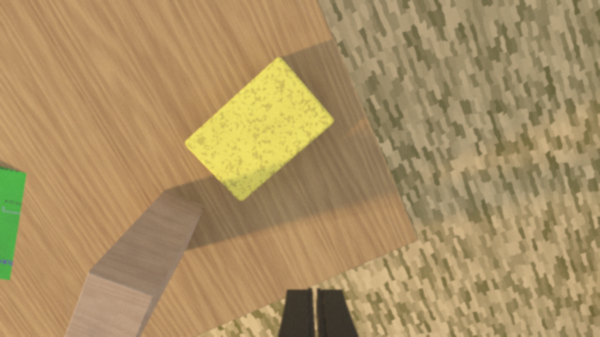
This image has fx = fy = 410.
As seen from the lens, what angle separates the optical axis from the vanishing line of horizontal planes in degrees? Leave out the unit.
75
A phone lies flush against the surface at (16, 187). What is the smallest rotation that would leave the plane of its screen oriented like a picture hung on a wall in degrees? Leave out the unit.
78
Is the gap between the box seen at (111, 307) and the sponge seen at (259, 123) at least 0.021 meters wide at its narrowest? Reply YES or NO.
YES.
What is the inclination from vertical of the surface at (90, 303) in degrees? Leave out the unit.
90
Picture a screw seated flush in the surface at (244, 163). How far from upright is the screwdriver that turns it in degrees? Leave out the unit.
0
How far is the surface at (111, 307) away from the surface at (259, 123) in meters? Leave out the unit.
0.183
